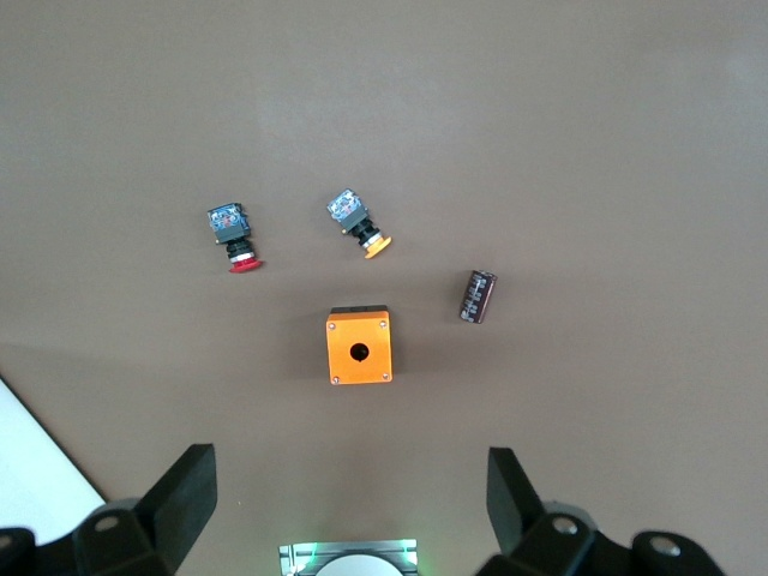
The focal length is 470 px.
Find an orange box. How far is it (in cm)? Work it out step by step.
Position in the image: (358, 329)
Edges: (357, 307), (361, 383)
Apparent size = √((361 - 357)² + (383 - 307)²) = 76 px
Physical size ≈ 9.1 cm
Distance from the camera = focal length × physical size / apparent size = 470 × 9.1 / 76 = 56.3 cm
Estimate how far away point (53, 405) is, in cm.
60.5
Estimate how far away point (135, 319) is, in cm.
58.3
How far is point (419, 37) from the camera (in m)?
0.518
